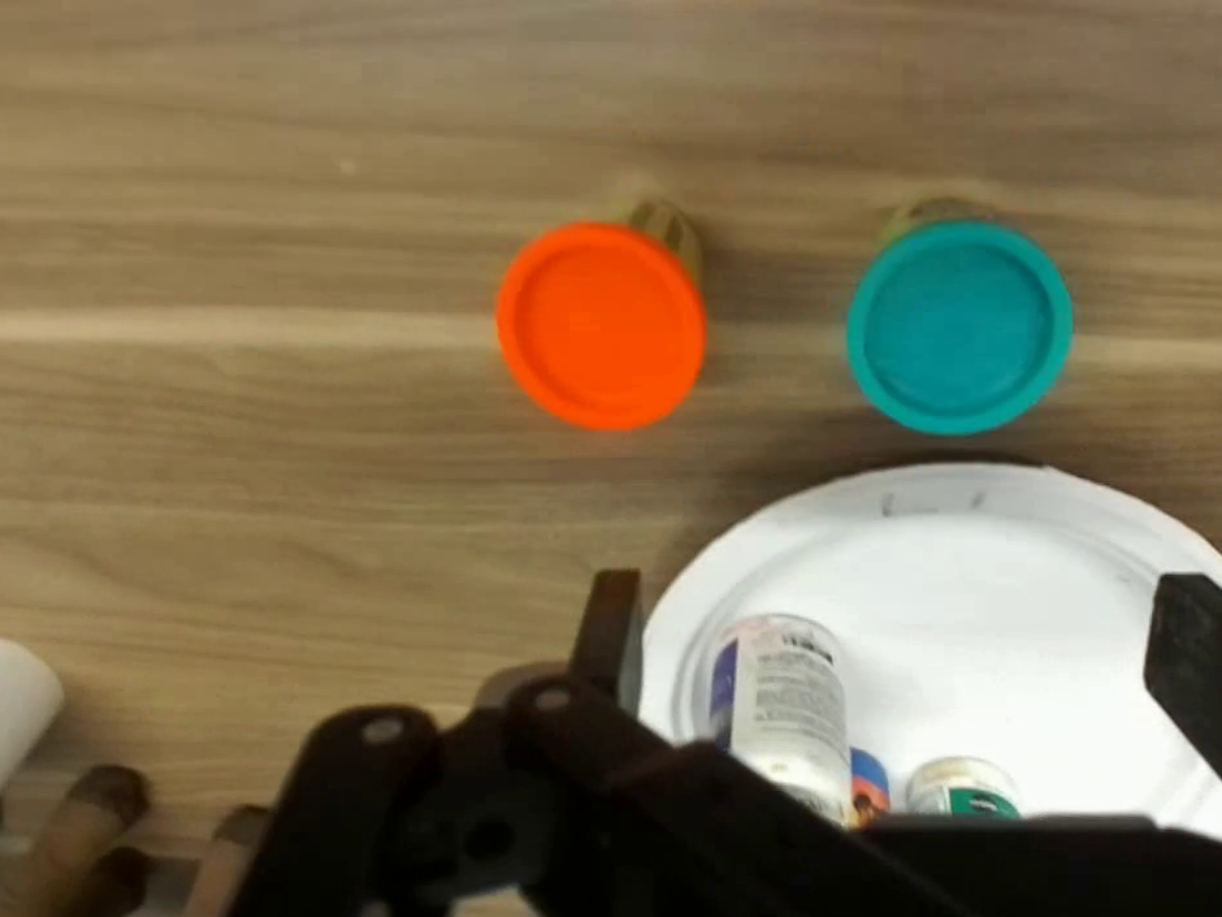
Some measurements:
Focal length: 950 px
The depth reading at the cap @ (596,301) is 0.227 meters.
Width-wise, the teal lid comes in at 0.050 meters.
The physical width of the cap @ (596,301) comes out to 0.050 meters.
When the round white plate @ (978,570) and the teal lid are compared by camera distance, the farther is the round white plate.
